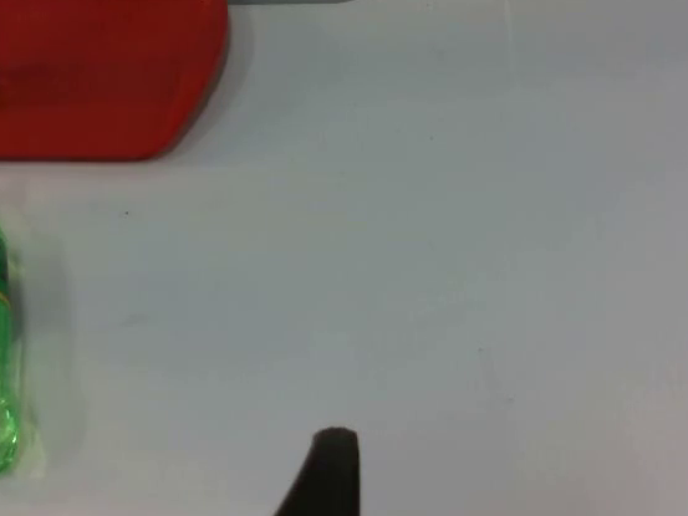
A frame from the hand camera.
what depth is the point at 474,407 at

17.1 inches

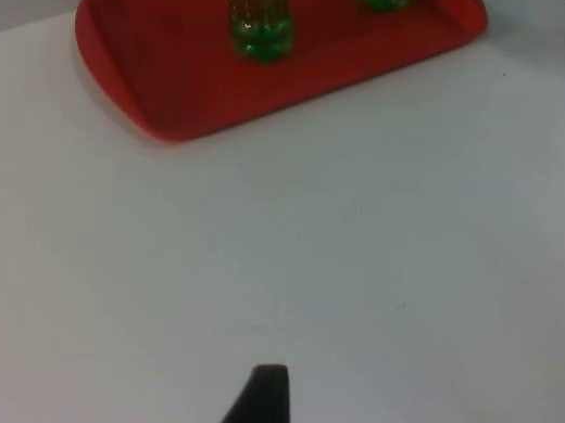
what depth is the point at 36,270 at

19.6 inches

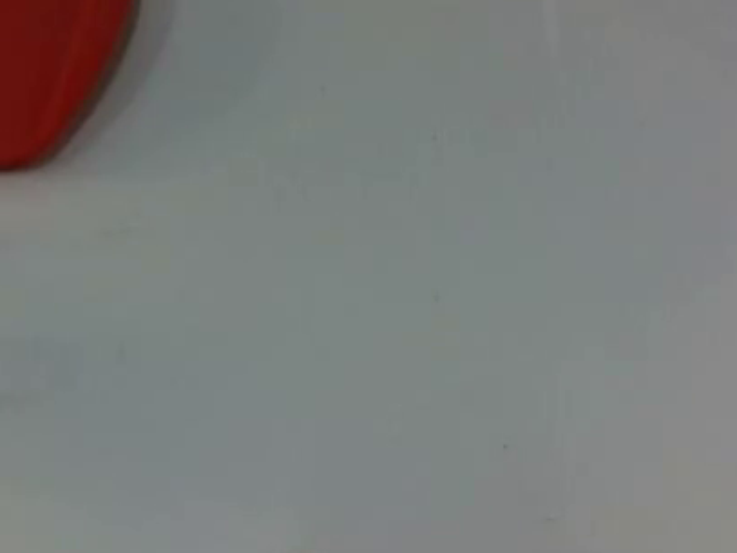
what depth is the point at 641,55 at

24.9 inches

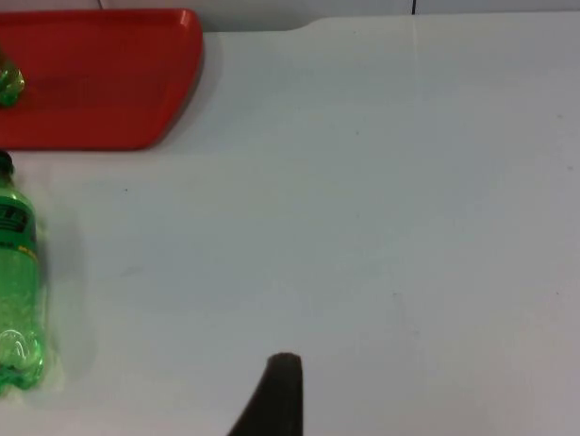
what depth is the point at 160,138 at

23.6 inches

